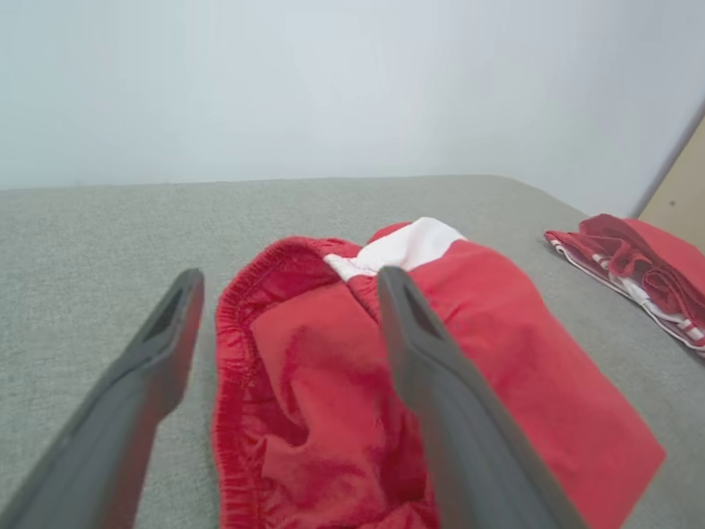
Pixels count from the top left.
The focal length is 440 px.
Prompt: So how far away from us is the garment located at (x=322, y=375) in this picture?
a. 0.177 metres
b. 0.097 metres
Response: a.

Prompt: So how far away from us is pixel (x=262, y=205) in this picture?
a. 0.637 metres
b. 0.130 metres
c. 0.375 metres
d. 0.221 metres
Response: c.

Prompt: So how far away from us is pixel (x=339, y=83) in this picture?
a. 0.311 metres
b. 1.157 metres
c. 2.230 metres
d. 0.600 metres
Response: d.

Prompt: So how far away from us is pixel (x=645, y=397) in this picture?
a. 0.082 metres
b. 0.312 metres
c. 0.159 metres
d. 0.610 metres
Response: b.

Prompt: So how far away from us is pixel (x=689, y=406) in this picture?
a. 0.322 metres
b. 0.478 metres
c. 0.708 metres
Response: a.

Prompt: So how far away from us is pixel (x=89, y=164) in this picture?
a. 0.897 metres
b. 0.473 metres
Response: b.

